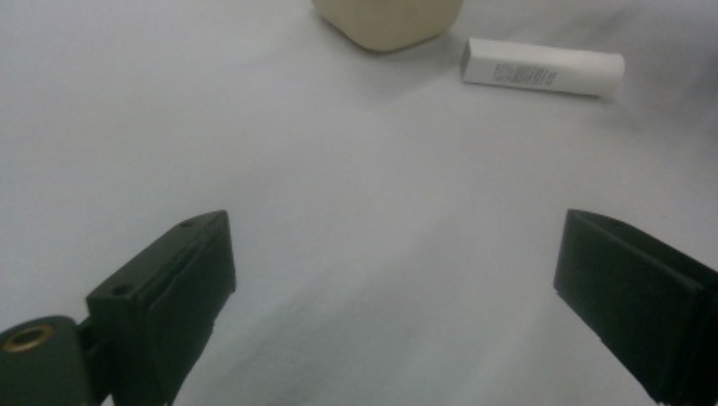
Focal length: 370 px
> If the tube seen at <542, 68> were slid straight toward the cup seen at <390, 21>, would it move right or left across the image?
left
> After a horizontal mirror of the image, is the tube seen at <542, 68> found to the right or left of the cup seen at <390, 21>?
left
